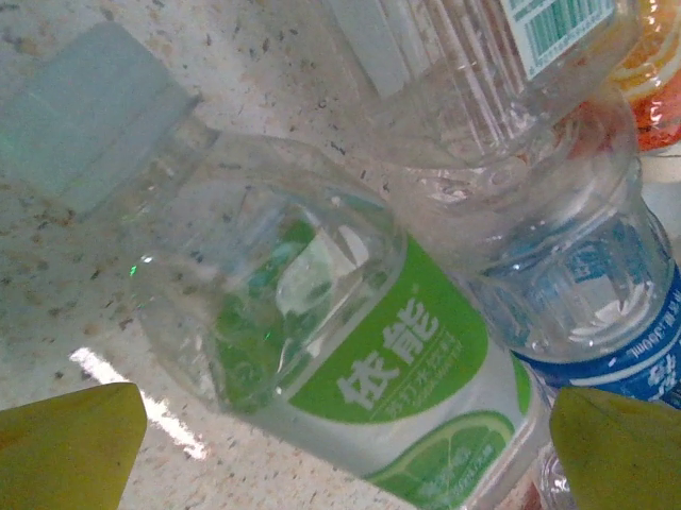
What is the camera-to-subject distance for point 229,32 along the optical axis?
0.11 metres

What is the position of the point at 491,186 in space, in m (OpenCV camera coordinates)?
(0.058, -0.026, 0.160)

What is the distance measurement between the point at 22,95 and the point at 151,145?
0.03 meters

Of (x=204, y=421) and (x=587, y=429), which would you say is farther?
(x=204, y=421)

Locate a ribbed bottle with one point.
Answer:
[468, 86]

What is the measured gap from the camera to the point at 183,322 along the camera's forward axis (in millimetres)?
123

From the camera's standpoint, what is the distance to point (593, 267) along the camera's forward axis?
0.14 meters

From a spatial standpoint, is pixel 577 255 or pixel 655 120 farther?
pixel 577 255

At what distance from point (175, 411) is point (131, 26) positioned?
0.11 meters

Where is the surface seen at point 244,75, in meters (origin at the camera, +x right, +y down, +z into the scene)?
(-0.026, -0.048, 0.112)

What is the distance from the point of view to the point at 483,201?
0.16m

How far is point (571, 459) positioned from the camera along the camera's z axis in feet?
0.28

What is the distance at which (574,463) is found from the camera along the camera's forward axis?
0.279 ft

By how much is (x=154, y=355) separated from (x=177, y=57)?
83 millimetres

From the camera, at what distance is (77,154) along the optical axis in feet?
0.33

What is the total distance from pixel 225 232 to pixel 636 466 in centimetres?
10.5

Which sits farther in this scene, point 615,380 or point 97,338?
point 615,380

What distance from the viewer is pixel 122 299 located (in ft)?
0.37
